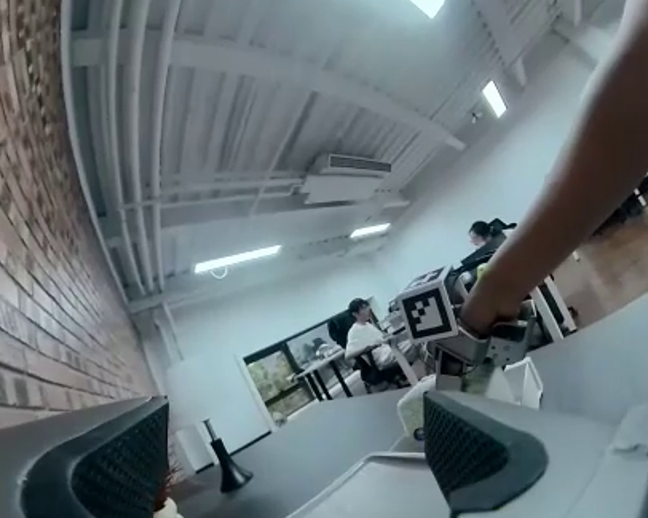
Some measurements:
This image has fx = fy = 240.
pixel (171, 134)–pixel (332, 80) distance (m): 1.5
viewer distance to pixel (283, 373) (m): 4.0
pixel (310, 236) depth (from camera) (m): 4.4
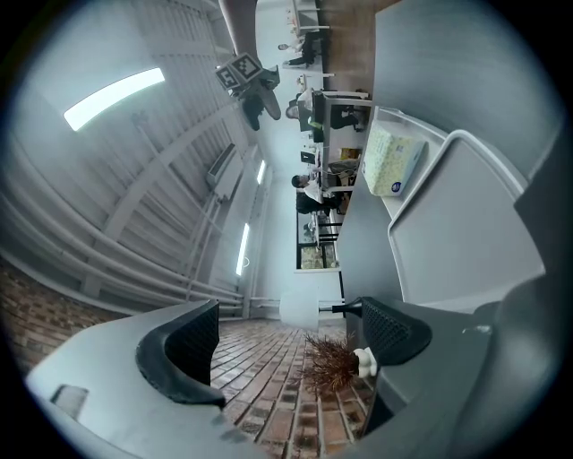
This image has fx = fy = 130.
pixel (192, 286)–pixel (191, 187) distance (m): 1.7
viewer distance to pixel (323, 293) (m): 3.4
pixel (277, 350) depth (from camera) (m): 0.7
